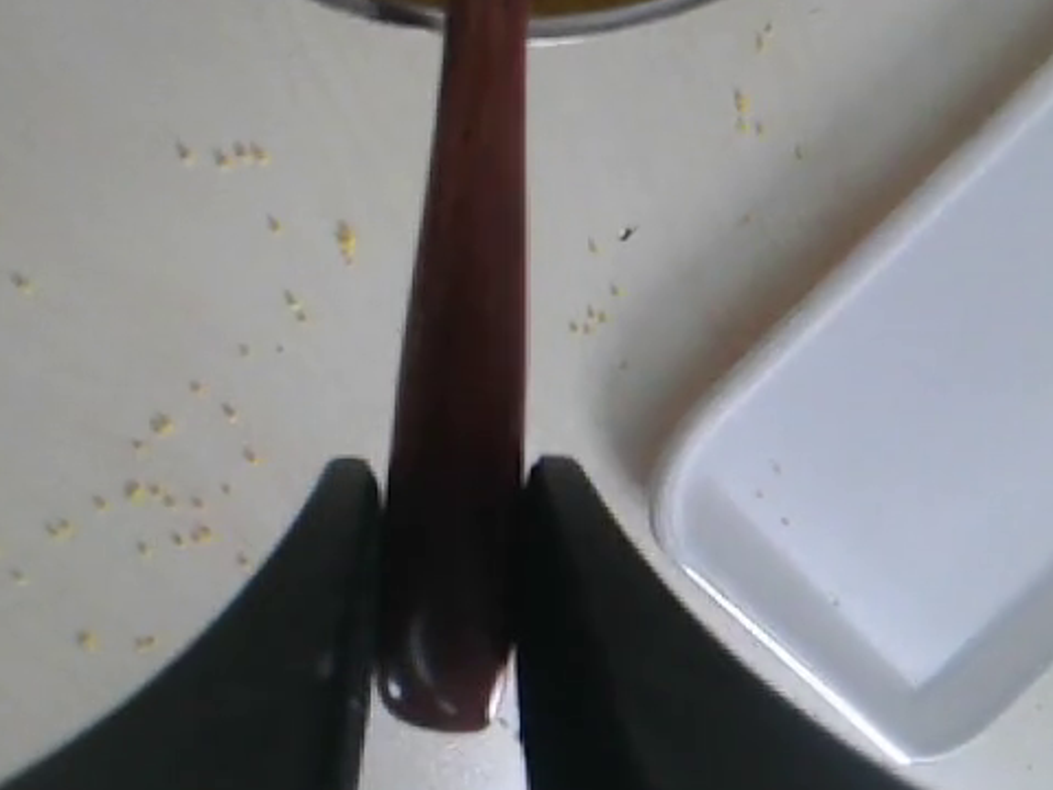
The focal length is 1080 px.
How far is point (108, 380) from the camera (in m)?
0.190
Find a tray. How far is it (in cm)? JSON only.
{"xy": [915, 492], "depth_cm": 29.4}
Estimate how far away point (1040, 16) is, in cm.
23.8
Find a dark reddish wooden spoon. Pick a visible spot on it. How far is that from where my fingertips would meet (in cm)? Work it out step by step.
Where the fingertips would meet: at (451, 536), depth ≈ 12.0 cm
Dark reddish wooden spoon: at (457, 429), depth ≈ 10.6 cm
Ahead = object depth - fingertip depth = 10.6 - 12.0 = -1.4 cm
Right of the fingertips ≈ 0.1 cm
Down from the fingertips ≈ -1.4 cm
Straight-line distance = sqrt(ahead^2 + right^2 + down^2) = sqrt((-1.4)^2 + 0.1^2 + (-1.4)^2) = 2.0 cm
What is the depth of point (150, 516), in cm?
20.5
